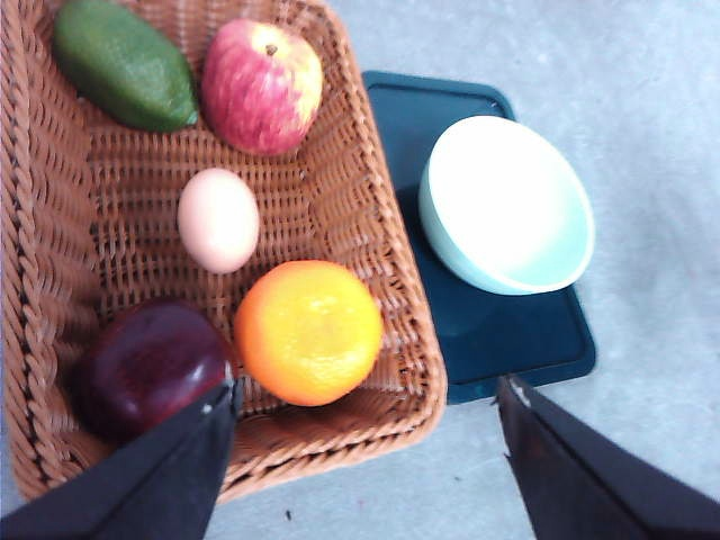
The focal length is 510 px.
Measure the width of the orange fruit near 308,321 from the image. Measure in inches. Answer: 2.9in
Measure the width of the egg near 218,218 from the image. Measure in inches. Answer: 1.7in
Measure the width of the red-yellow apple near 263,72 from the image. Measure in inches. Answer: 2.6in
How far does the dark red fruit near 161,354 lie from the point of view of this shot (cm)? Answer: 21.7cm
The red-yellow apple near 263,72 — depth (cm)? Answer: 28.2cm
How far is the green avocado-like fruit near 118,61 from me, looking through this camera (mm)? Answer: 271mm
